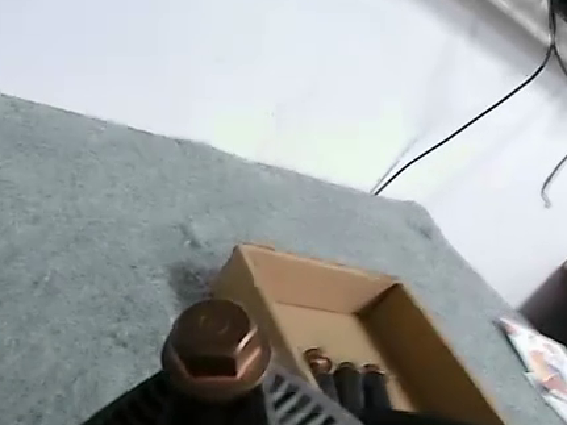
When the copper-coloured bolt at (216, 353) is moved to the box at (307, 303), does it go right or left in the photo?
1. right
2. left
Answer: 1
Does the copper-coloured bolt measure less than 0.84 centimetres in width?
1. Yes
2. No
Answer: 2
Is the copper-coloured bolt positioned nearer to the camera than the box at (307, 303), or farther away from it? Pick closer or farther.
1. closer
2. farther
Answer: 1
